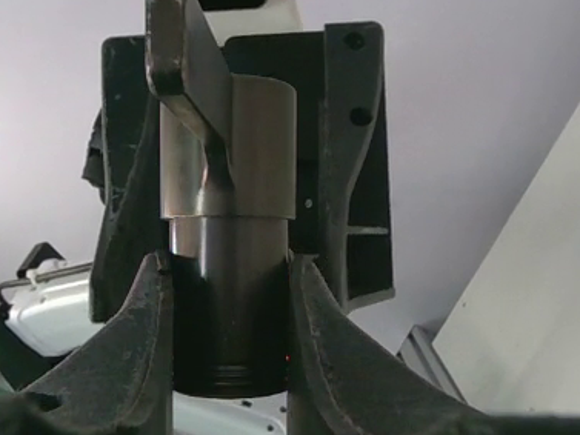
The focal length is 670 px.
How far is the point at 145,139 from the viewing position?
0.222 meters

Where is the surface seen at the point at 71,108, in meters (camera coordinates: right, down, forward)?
(-0.263, -0.131, 0.776)

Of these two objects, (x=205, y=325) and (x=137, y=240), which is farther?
(x=137, y=240)

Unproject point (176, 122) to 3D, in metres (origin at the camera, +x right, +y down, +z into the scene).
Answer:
(-0.023, -0.019, 0.129)

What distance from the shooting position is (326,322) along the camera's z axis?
106 mm

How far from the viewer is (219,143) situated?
0.122 m

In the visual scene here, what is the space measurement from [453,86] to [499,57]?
0.062 meters

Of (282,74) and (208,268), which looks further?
(282,74)

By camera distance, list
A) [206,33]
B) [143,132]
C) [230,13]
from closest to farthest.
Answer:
[206,33], [143,132], [230,13]

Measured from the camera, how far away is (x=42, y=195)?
807 millimetres

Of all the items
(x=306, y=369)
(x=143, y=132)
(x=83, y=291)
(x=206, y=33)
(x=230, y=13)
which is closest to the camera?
(x=306, y=369)

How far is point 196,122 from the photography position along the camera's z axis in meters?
0.114

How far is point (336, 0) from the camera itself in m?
0.770

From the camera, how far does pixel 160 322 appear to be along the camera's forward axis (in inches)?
4.10

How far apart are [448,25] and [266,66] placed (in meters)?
0.590

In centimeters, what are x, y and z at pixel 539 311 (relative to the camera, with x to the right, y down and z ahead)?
(22.9, 8.6, 63.1)

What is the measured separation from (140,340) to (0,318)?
1.440ft

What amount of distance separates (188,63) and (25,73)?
747mm

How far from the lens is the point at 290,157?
13.4 cm

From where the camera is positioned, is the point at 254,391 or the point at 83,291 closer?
the point at 254,391

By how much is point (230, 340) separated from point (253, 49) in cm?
15.1

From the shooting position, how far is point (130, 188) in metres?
0.207

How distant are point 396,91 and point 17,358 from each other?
1.703 ft
